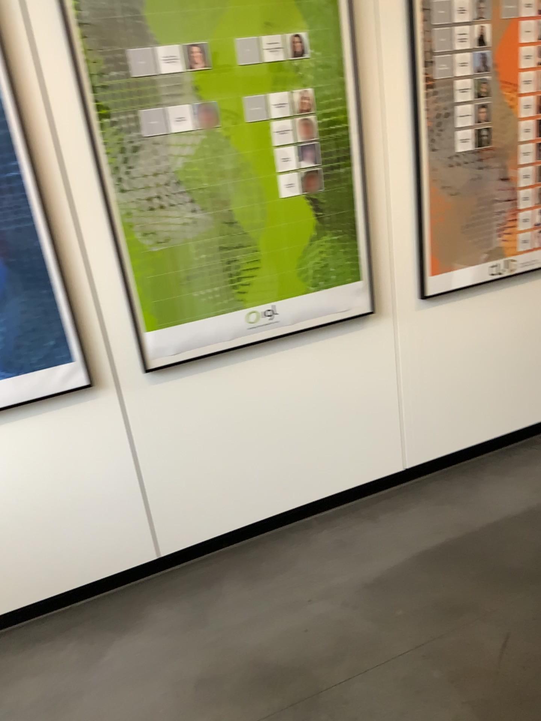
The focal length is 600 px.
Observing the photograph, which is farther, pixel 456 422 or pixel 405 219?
pixel 456 422

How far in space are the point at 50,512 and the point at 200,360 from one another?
75 centimetres

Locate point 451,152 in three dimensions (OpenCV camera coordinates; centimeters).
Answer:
(69, -76, 229)

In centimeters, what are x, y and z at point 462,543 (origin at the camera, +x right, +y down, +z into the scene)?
(73, 73, 229)

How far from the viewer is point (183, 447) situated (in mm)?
2254

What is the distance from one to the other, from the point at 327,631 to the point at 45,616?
3.41 ft

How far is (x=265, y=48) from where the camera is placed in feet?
6.28

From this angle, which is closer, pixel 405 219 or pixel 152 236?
pixel 152 236

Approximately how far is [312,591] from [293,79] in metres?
1.78

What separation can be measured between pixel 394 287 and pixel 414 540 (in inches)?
39.2

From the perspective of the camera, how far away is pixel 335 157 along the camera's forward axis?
2.12 m

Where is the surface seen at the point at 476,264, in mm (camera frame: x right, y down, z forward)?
(860, -365, 2502)

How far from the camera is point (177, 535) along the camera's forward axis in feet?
7.73

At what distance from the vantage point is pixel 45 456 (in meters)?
2.06

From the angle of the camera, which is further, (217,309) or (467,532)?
(467,532)

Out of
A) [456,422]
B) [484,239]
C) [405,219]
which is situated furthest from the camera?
[456,422]

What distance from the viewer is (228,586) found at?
225 cm

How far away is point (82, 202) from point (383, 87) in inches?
44.4

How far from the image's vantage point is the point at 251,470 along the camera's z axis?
2396 millimetres

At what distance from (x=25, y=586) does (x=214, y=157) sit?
164cm

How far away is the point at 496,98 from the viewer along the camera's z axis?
7.52 feet

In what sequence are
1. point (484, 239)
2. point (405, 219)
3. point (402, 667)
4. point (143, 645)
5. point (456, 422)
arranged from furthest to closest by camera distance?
point (456, 422)
point (484, 239)
point (405, 219)
point (143, 645)
point (402, 667)

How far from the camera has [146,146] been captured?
187 centimetres
